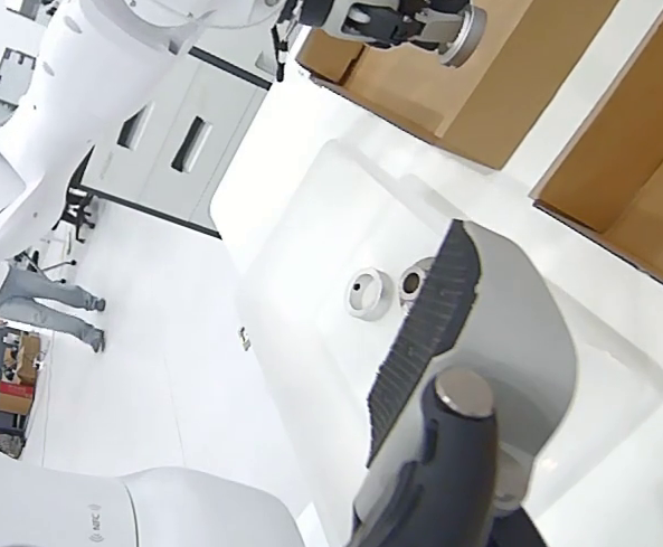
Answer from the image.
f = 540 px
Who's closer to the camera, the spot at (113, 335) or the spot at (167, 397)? The spot at (167, 397).
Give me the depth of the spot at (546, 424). Approximately 87 millimeters.
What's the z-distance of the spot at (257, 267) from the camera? Approximately 540 millimeters.
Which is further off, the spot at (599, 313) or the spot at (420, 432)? The spot at (599, 313).
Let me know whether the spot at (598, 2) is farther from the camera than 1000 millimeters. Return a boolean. False
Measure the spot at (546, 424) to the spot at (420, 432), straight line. Approximately 20 millimeters.
